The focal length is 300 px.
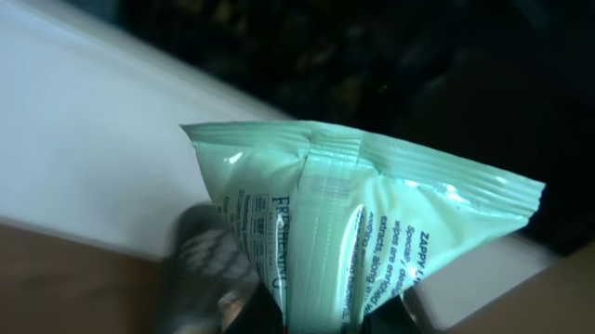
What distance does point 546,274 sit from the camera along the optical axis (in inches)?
31.83

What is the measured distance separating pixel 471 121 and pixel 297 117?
0.354m

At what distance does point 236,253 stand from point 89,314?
0.257 metres

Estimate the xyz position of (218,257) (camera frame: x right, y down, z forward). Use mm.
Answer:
(-124, 137, 457)

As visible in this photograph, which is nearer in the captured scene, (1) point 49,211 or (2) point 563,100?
(1) point 49,211

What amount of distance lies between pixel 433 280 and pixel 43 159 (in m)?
0.891

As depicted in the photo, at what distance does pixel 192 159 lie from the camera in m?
0.481

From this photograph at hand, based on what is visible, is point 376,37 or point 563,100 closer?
point 376,37

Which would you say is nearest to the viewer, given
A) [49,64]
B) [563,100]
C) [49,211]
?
[49,64]

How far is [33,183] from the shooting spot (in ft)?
1.549

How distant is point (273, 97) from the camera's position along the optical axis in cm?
51.8

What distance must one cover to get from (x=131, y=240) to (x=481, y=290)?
36.57 inches

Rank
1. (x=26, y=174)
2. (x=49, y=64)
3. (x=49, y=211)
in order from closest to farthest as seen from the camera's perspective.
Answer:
(x=49, y=64), (x=26, y=174), (x=49, y=211)

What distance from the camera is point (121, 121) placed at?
42.9cm

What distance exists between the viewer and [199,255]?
0.446 m

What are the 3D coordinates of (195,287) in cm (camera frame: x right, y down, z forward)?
(-16.8, 19.3, 48.4)

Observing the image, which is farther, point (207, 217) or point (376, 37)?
point (376, 37)

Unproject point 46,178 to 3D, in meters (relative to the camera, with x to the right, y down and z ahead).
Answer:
(-0.399, 0.018, 0.469)

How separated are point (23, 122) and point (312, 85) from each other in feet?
1.393

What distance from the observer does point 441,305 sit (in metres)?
0.902

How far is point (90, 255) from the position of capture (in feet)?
1.761

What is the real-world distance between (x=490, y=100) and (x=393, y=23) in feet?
0.862

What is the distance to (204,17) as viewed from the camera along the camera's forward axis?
438mm
